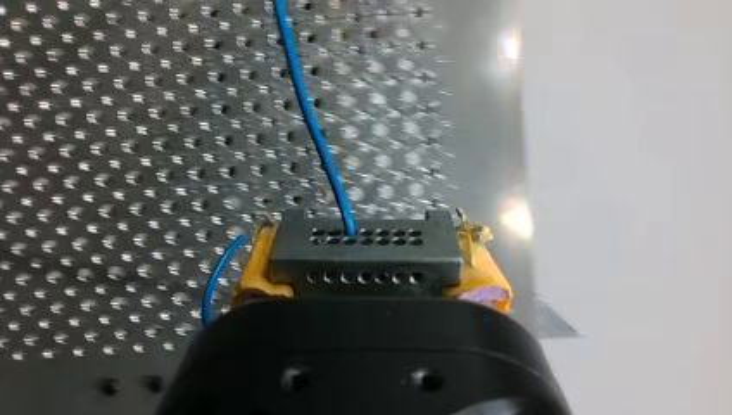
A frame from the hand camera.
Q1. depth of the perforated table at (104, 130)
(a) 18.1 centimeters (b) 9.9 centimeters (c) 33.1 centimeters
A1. (c)

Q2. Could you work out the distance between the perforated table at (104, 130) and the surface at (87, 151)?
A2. 1.7 centimeters

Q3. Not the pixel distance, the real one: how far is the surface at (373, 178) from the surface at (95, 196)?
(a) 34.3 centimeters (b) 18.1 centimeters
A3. (b)

